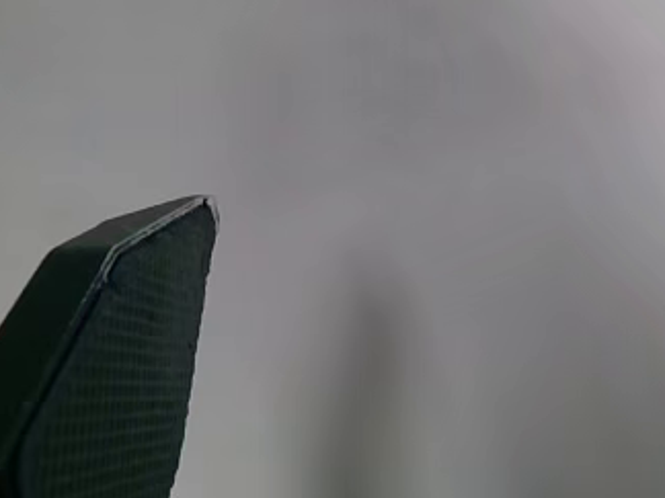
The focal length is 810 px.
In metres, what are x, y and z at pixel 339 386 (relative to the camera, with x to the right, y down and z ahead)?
(0.002, 0.025, 0.150)

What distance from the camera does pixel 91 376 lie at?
7.0cm

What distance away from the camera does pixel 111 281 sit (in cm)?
7.4

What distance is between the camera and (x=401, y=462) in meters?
0.145

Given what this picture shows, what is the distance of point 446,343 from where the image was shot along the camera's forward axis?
0.512 feet

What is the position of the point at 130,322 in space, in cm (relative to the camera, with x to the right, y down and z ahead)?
(-1.8, 0.7, 7.7)

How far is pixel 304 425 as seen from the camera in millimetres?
145

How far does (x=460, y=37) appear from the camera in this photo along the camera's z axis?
0.201 meters

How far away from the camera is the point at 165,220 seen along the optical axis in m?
0.089

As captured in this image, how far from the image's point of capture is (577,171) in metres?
0.176

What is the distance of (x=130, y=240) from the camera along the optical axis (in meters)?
0.080

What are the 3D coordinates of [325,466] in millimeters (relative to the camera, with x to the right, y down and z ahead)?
(-1, 37, 142)

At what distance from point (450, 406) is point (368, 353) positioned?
1.8cm
